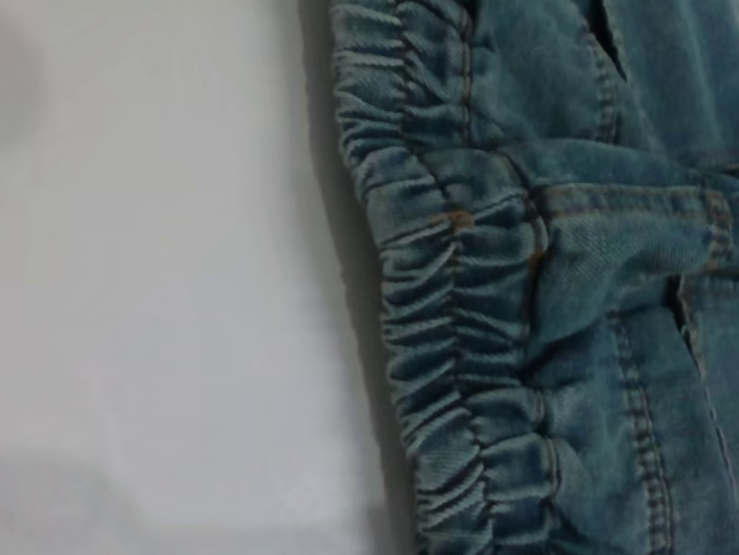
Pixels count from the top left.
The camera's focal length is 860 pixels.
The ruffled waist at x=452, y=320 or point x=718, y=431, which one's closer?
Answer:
The ruffled waist at x=452, y=320, it seems.
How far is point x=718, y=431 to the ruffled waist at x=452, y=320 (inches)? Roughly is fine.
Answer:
My estimate is 5 inches.
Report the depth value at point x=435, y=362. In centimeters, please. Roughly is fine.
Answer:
The depth is 22 centimeters.
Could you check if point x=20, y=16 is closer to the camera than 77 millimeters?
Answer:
no
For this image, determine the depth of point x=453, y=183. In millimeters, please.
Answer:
That's 218 millimeters.
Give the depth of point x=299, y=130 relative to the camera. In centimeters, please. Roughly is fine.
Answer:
Roughly 22 centimeters.
